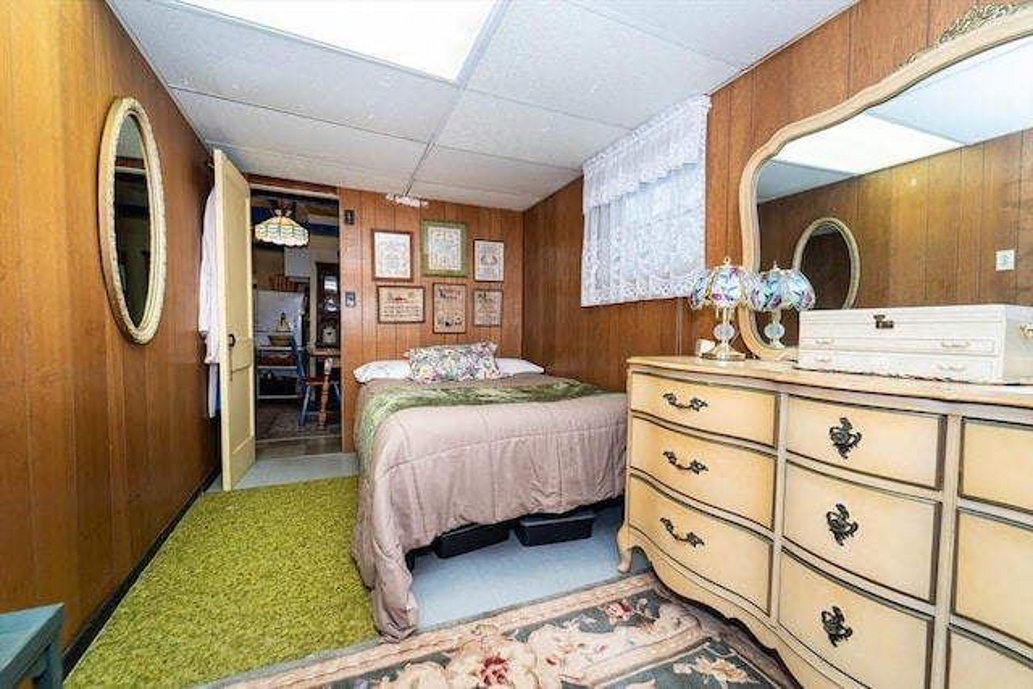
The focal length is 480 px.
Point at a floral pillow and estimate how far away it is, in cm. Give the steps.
Pixel: (452, 362)
Edge pixels: (409, 363), (494, 360)
Size in the image = sqrt((494 - 409)^2 + (363 - 360)^2) = 85 px
Real size: about 60.5 cm
Depth = focal length * real size / size in the image = 480 * 60.5 / 85 = 341.6 cm
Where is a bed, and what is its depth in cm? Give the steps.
Pixel: (472, 463)
Edge pixels: (355, 525), (620, 392)
Size in the image = sqrt((620 - 355)^2 + (525 - 392)^2) = 297 px
Real size: about 130.7 cm
Depth = focal length * real size / size in the image = 480 * 130.7 / 297 = 211.2 cm
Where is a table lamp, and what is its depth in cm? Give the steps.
Pixel: (723, 302)
Edge pixels: (722, 359), (725, 257)
Size in the image = sqrt((725 - 722)^2 + (359 - 257)^2) = 102 px
Real size: about 41.5 cm
Depth = focal length * real size / size in the image = 480 * 41.5 / 102 = 195.3 cm
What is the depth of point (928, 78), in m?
1.578
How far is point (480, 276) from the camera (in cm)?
421.6
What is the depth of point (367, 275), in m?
3.844
